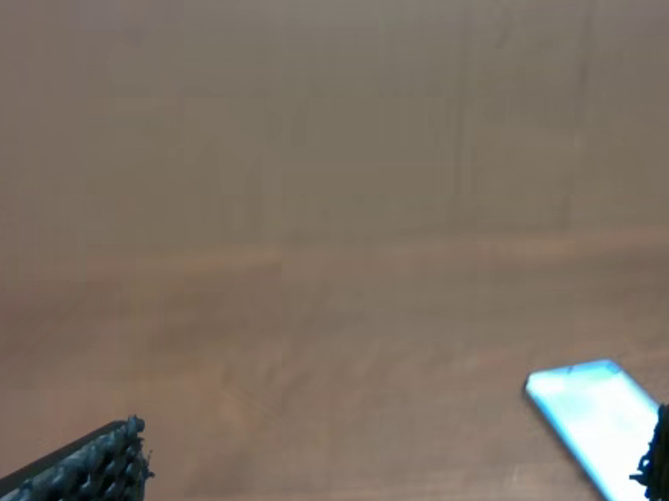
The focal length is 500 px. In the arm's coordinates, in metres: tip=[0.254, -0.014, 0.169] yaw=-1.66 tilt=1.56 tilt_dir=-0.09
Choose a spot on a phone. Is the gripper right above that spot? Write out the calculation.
Phone: at (598, 408)
Going straight down, the gripper lands: below the image
Error right in the image ≈ 0.149 m
Error up in the image ≈ 0.193 m
Image right, in the arm's axes = (cos(yaw), sin(yaw)) = (cos(-1.66), sin(-1.66)) = (-0.089, -0.996)
Image up, in the arm's axes = (-sin(yaw), cos(yaw)) = (0.996, -0.089)
Move = error right × image right + error up × image up = 0.149 × (-0.089, -0.996) + 0.193 × (0.996, -0.089) = (0.179, -0.166) m
Goal = tip + move = (0.254, -0.014) + (0.179, -0.166) = (0.433, -0.180) m
Length of the move = √(0.179² + (-0.166)²) = 0.244 m
Lined up (within 0.02 m)? 0.244 ≥ 0.02, so no
